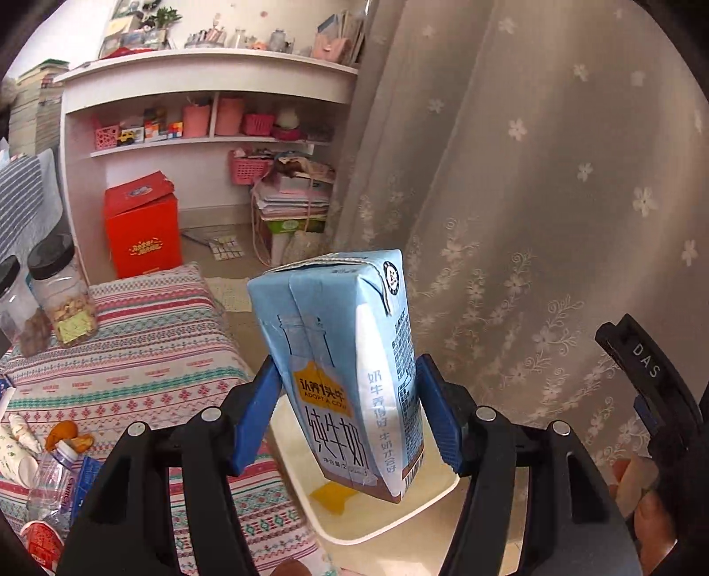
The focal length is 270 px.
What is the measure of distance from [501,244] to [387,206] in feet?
0.982

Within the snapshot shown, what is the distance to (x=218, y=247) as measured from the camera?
3.380 feet

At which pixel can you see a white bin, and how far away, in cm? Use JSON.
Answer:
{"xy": [399, 519], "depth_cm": 25.2}

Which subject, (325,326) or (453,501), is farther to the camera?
(453,501)

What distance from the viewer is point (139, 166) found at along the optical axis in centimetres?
77.7

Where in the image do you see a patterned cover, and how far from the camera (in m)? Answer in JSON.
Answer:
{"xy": [146, 354], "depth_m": 0.322}

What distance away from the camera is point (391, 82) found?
47.5cm

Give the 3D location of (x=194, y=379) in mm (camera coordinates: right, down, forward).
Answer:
(-216, 120, 325)

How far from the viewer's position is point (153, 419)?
0.258 meters

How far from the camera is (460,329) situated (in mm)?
542

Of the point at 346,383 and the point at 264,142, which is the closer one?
the point at 346,383

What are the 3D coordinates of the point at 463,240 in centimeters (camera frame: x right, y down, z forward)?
(20.0, -9.1, 44.0)

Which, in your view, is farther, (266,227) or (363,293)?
(266,227)

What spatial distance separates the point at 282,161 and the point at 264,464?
0.864 m

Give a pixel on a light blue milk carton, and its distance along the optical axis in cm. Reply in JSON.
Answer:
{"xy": [336, 354], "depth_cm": 8.6}

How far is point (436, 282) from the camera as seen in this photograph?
0.498 meters

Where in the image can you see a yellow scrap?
(333,493)

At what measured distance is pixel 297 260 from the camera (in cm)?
96.4

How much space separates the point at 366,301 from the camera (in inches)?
3.09

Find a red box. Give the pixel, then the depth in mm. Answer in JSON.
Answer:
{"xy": [144, 231], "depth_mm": 664}

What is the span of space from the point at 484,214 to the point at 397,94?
34.1cm

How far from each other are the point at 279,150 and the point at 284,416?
1.089m

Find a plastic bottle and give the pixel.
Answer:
(53, 483)
